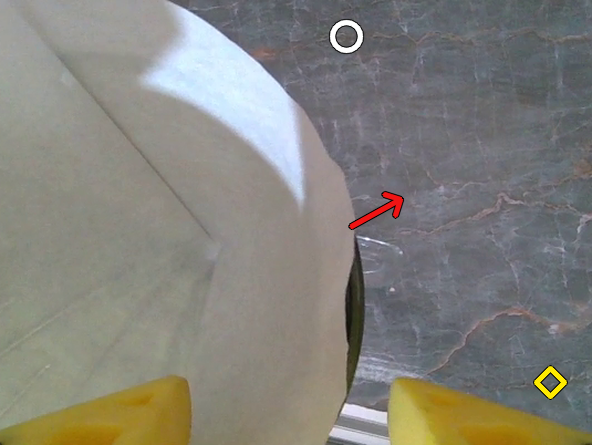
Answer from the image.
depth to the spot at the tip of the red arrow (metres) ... 0.25
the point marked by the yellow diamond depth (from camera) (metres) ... 0.25
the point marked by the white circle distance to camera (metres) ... 0.25
